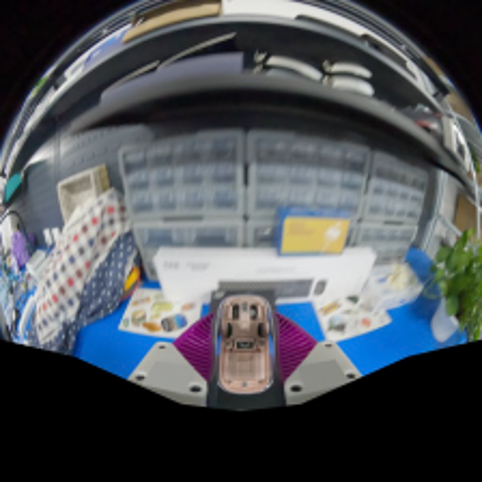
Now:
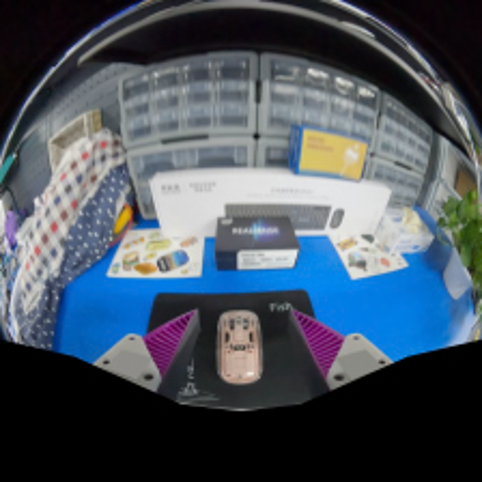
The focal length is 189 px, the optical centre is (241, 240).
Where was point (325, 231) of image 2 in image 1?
[310, 297]
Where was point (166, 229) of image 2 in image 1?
[169, 294]
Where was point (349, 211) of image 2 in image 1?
[332, 280]
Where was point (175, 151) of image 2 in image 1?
[174, 229]
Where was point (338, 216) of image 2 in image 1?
[321, 285]
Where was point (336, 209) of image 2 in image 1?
[319, 280]
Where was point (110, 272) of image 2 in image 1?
[122, 325]
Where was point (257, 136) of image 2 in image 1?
[246, 218]
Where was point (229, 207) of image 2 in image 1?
[221, 283]
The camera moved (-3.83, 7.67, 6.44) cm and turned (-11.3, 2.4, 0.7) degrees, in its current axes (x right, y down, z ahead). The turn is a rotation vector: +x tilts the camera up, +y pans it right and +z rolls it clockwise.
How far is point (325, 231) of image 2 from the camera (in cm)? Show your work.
Match in image 1: (310, 297)
Lens distortion: too large to triangulate
Estimated depth: about 40.7 cm
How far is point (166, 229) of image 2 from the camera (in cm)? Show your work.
Match in image 1: (169, 294)
Lens distortion: too large to triangulate
Estimated depth: about 39.1 cm
